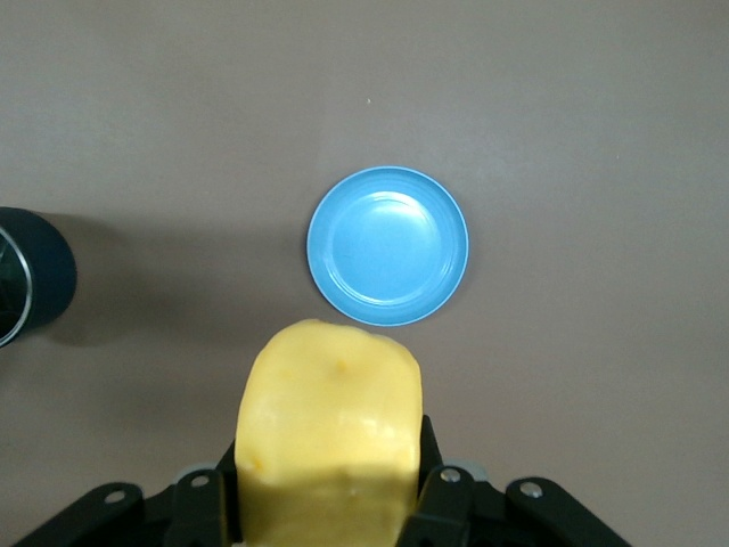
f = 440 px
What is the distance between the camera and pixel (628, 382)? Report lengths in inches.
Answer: 23 inches
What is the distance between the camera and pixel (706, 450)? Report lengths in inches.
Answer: 24 inches
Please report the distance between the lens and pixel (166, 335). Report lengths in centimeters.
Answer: 58 centimeters
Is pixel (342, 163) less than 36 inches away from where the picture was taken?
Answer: Yes
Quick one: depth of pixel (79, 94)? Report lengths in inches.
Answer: 21 inches
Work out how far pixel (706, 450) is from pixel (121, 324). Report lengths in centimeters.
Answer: 82 centimeters
